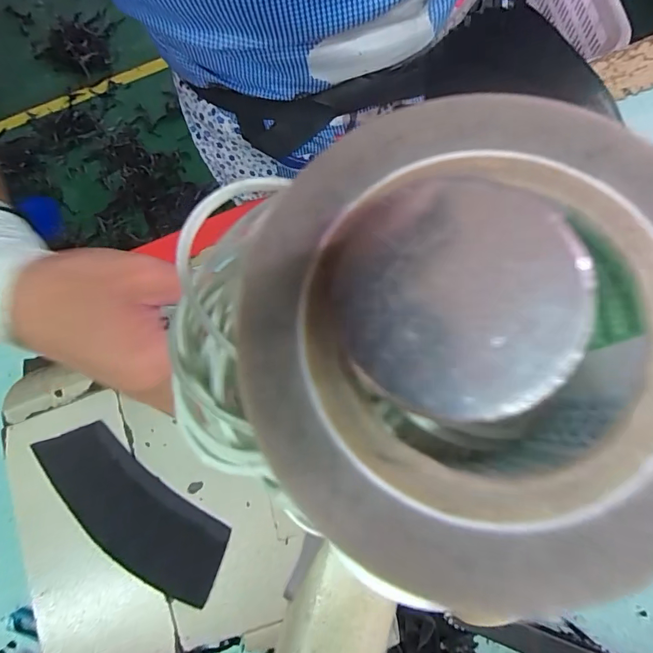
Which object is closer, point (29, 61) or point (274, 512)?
point (274, 512)

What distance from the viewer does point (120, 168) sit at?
1.41 metres

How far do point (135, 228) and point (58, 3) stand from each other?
1.08 m

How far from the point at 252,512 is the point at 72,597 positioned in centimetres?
13.4

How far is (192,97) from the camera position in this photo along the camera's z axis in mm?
350

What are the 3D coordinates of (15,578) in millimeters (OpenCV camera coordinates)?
(-325, 264, 421)

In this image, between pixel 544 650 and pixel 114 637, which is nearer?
pixel 114 637

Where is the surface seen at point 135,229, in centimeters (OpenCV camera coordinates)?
(-64.4, -32.6, 135.9)

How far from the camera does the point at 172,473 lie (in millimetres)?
269

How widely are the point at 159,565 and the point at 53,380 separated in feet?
0.50

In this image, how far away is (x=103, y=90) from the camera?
1503mm

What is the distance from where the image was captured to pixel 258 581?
0.25 meters

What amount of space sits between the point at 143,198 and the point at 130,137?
26.6 centimetres

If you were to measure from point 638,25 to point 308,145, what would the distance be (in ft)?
6.02

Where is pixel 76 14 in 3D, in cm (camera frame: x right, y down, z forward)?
(-99.2, -123.7, 159.8)

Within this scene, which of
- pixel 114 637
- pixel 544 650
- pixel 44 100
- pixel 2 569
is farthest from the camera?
pixel 44 100

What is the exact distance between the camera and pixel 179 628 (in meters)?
0.25

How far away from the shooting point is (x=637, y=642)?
34.6cm

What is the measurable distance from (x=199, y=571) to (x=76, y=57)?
192.6 cm

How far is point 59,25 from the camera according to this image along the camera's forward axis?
1.60 metres

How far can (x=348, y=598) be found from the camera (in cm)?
13.6

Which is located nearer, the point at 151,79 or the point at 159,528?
the point at 159,528

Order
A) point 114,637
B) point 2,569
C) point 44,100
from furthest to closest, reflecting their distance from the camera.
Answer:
point 44,100, point 2,569, point 114,637
